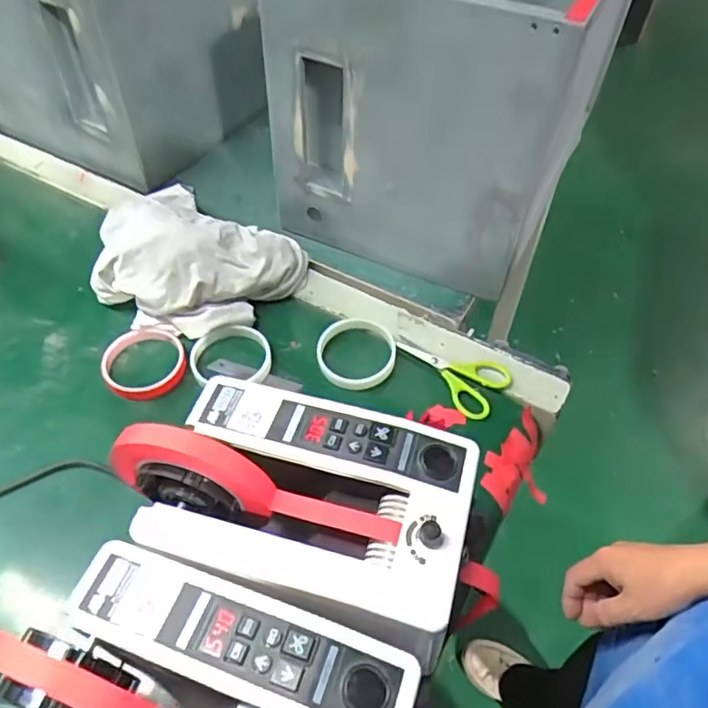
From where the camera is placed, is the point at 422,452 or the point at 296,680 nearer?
the point at 296,680

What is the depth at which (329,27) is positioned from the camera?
0.620 m

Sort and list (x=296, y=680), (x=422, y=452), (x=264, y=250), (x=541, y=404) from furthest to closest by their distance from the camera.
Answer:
(x=264, y=250) > (x=541, y=404) > (x=422, y=452) > (x=296, y=680)

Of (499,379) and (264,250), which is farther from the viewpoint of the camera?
(264,250)

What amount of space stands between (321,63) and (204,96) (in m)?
0.357

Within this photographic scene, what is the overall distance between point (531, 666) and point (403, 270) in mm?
796

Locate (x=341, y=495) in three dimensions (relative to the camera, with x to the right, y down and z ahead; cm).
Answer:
(-0.9, 10.3, 42.5)

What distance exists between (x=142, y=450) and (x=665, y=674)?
1.107 ft

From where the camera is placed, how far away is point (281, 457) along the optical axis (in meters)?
0.409

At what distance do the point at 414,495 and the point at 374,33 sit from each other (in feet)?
1.475

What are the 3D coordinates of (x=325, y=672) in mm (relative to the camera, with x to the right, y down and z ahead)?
(-16, 174, 320)

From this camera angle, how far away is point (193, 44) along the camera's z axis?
2.640 feet

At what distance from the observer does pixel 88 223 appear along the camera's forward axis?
2.509 feet

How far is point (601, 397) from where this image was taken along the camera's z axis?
56.16 inches

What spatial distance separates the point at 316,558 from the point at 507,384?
1.040 feet

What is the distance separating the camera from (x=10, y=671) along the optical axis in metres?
0.296

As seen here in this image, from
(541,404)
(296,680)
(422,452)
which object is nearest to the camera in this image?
(296,680)

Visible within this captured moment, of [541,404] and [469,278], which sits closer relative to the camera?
[541,404]

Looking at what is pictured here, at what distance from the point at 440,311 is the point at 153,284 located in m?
0.321

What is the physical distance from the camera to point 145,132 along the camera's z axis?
79.1 cm

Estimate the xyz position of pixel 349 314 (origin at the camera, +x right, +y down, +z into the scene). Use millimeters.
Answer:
(-6, -45, 665)

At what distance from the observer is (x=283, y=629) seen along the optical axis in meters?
0.334

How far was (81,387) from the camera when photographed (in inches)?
23.87
